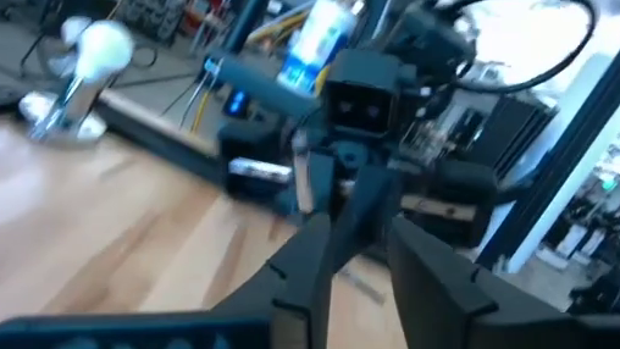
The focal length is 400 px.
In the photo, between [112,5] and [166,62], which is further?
[166,62]

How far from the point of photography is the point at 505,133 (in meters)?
3.837

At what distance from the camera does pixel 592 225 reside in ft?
14.994

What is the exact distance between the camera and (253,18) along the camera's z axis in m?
0.948

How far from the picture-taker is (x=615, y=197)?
438.5 centimetres

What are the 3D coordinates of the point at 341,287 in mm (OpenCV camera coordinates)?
(41, 147, 517)

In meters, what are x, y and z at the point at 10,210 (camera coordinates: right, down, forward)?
(-0.260, 0.031, 0.354)

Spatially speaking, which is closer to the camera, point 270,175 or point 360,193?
point 360,193

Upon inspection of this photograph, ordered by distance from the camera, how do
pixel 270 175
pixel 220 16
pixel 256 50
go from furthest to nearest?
pixel 220 16 > pixel 256 50 > pixel 270 175

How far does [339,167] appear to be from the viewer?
261 millimetres

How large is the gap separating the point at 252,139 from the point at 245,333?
236mm

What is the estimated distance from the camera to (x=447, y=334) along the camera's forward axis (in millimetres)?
67

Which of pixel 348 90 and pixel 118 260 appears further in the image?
pixel 118 260

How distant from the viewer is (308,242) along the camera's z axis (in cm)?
8.7

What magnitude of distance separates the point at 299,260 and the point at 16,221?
1.196 feet

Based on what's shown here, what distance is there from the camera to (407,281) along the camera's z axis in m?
0.088

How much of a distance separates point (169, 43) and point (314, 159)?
18.049ft

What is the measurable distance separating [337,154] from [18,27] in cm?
411.2

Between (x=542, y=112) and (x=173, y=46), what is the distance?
442.6 centimetres

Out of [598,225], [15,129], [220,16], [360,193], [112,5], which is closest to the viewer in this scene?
[360,193]

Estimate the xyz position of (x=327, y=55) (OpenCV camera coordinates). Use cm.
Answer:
(4.0, -26.5, 87.3)

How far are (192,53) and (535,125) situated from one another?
432.1 centimetres

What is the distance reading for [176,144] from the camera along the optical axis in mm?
624
